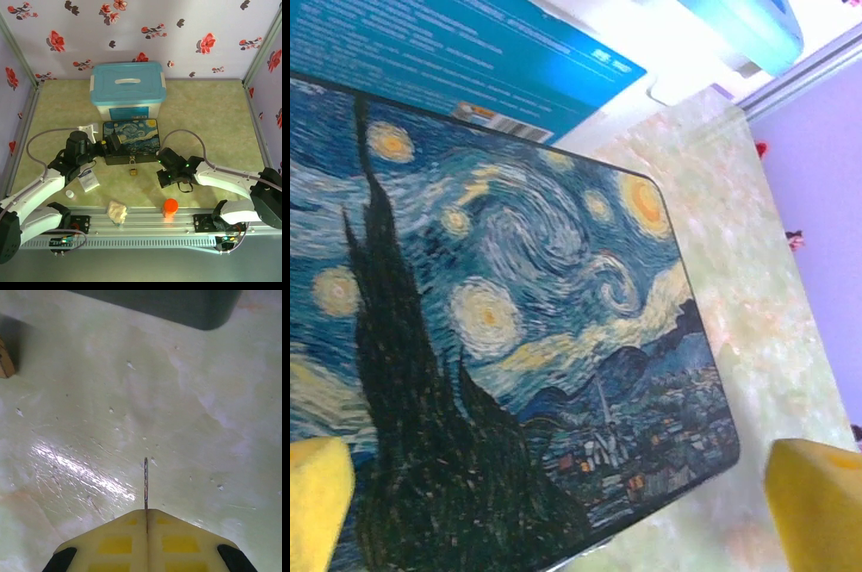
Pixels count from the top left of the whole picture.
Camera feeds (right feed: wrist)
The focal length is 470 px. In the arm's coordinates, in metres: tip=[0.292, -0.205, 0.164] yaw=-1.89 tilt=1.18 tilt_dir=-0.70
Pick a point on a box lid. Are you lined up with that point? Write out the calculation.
Box lid: pixel (480, 310)
Spot straight below the gripper: (411, 466)
Gap right in the image ≈ 0.017 m
Gap up in the image ≈ 0.056 m
Image right, in the arm's axes = (cos(yaw), sin(yaw)) = (cos(-1.89), sin(-1.89)) = (-0.314, -0.949)
Image up, in the arm's axes = (-sin(yaw), cos(yaw)) = (0.949, -0.314)
Move = gap right · image right + gap up · image up = 0.017 · (-0.314, -0.949) + 0.056 · (0.949, -0.314) = (0.048, -0.034) m
Goal = tip + move = (0.292, -0.205) + (0.048, -0.034) = (0.340, -0.239) m
Distance to move = √(0.048² + (-0.034)²) = 0.059 m
Lined up (within 0.02 m)? 0.059 ≥ 0.02, so no
